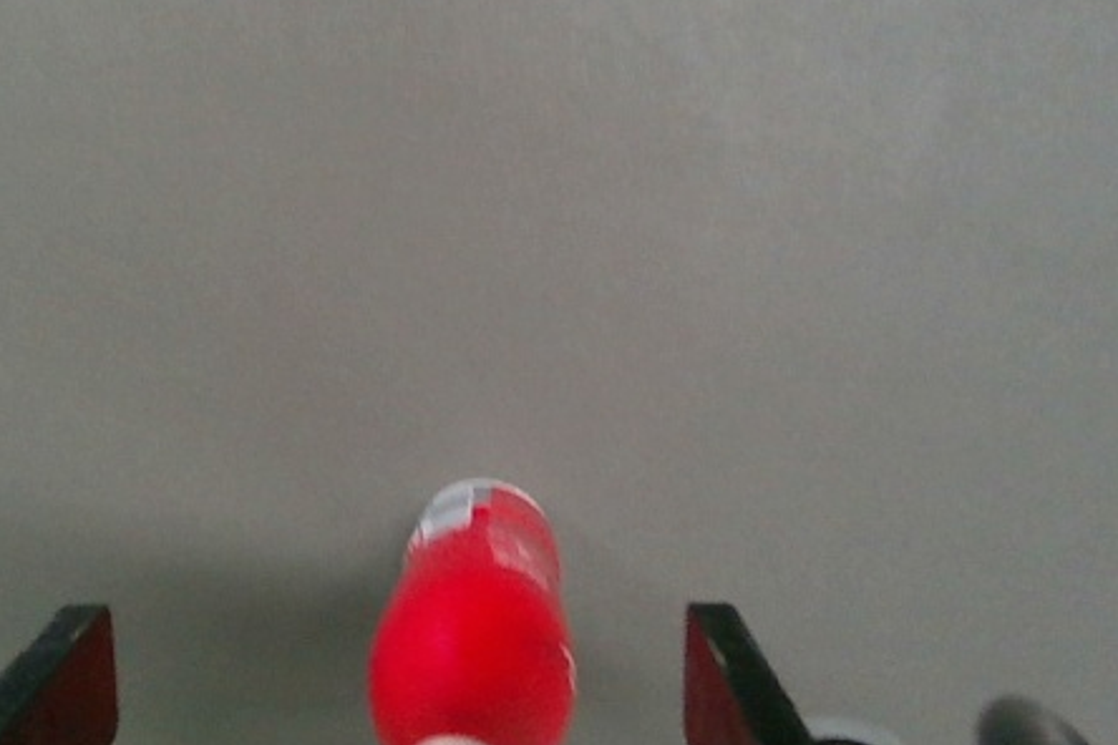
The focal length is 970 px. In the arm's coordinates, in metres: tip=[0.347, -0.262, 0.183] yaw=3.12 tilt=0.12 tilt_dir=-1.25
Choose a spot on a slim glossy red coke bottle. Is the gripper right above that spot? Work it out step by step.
Slim glossy red coke bottle: pixel (469, 653)
Going straight down, the gripper lands at: (448, 426)
Offset right in the image ≈ 0.011 m
Offset up in the image ≈ -0.026 m
Image right, in the arm's axes = (cos(yaw), sin(yaw)) = (cos(3.12), sin(3.12)) = (-1.000, 0.022)
Image up, in the arm's axes = (-sin(yaw), cos(yaw)) = (-0.022, -1.000)
Move = offset right × image right + offset up × image up = 0.011 × (-1.000, 0.022) + (-0.026) × (-0.022, -1.000) = (-0.010, 0.026) m
Target = tip + move = (0.347, -0.262) + (-0.010, 0.026) = (0.337, -0.236) m
Distance to move = √((-0.010)² + 0.026²) = 0.028 m
Lined up (within 0.02 m)? 0.028 ≥ 0.02, so no
